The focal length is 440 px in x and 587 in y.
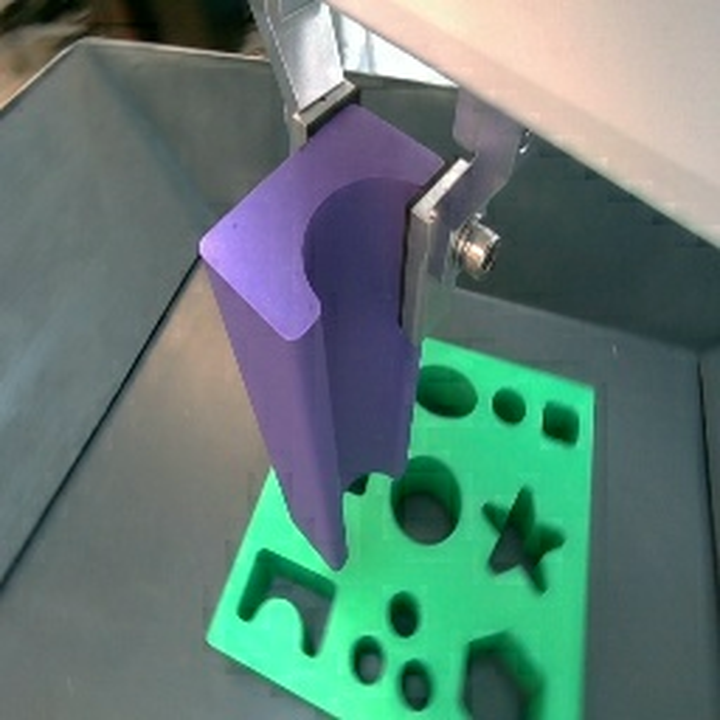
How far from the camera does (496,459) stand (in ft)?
1.076

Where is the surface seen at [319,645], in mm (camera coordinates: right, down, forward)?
(-24, 156, 318)

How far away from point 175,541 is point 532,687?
284 millimetres

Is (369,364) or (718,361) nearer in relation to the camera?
(369,364)

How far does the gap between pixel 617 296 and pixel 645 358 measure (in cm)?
5.2

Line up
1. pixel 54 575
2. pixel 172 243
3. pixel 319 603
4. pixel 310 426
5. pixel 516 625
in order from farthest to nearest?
1. pixel 172 243
2. pixel 54 575
3. pixel 319 603
4. pixel 516 625
5. pixel 310 426

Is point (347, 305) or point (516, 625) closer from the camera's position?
point (347, 305)

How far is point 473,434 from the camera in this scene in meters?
0.339

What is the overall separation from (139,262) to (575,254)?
0.450m

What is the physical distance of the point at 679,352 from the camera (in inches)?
16.26

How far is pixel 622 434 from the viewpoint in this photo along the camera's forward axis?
1.254 feet

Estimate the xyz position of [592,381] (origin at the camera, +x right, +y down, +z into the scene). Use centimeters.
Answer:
(22.5, 1.5, 40.8)

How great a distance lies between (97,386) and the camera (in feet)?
1.412

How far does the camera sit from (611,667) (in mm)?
304

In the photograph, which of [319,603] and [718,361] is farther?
[718,361]

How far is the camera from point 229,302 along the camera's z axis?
11.3 centimetres

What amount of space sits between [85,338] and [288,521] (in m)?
0.265

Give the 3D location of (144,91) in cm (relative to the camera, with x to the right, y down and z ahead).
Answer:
(-23.2, -22.5, 48.6)

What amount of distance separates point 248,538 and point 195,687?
0.093 m

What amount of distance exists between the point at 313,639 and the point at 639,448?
0.977ft

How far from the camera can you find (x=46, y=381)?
40.3 cm

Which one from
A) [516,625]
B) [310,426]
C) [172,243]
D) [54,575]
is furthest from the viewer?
[172,243]

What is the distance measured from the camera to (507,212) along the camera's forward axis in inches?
16.36
